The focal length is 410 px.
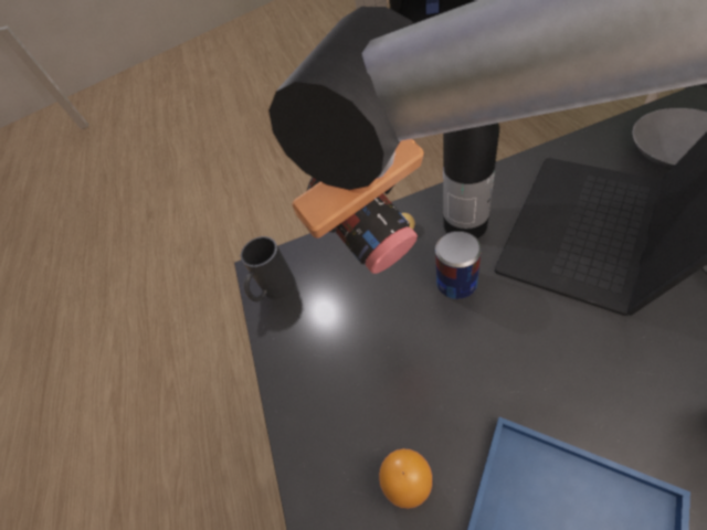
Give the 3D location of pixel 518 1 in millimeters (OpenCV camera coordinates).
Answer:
(90, -143, 220)

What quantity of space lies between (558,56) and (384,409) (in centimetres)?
55.6

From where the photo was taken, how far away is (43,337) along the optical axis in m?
1.661

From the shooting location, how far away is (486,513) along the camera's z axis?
1.778ft

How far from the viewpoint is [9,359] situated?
1627mm

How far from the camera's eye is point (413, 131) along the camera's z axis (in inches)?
11.38

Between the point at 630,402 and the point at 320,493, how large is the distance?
47.1 centimetres

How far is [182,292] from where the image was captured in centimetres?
166.6

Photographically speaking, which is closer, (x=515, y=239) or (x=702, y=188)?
(x=702, y=188)

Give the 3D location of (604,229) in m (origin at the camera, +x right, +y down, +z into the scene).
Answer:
(0.468, -0.067, 0.754)

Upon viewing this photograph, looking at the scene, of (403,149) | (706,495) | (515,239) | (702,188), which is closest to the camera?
(403,149)

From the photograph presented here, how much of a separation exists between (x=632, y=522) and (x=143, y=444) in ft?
4.402

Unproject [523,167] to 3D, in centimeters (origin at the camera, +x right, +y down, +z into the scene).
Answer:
(37.6, -21.7, 89.8)

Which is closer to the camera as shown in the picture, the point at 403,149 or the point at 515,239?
the point at 403,149

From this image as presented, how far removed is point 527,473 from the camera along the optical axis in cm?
56.0

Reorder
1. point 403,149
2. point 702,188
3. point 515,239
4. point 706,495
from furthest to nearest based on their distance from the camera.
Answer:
point 515,239, point 702,188, point 706,495, point 403,149

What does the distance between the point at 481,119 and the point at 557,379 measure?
0.510 m

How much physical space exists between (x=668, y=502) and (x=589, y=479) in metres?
0.090

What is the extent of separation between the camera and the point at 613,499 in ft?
1.726

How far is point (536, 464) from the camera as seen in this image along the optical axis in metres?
0.565

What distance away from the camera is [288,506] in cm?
59.3

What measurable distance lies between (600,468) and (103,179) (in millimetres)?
2529
